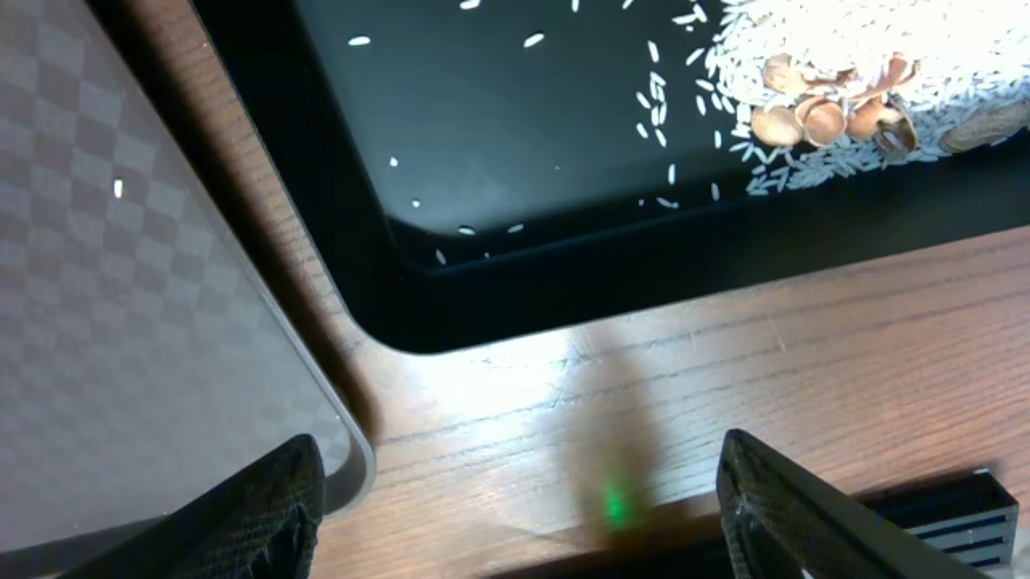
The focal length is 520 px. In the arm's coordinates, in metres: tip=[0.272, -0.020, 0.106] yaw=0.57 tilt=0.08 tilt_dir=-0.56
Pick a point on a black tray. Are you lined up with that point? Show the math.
Black tray: at (502, 119)
Where the gripper would land: (501, 229)
Error right in the image ≈ 0.001 m
Error up in the image ≈ 0.040 m
Image right, in the arm's axes = (cos(yaw), sin(yaw)) = (cos(0.57), sin(0.57)) = (0.842, 0.540)
Image up, in the arm's axes = (-sin(yaw), cos(yaw)) = (-0.540, 0.842)
Move = error right × image right + error up × image up = 0.001 × (0.842, 0.540) + 0.040 × (-0.540, 0.842) = (-0.021, 0.034) m
New position = tip + move = (0.272, -0.020) + (-0.021, 0.034) = (0.251, 0.014) m
Length of the move = √((-0.021)² + 0.034²) = 0.040 m
Lined up (within 0.02 m)? 0.040 ≥ 0.02, so no
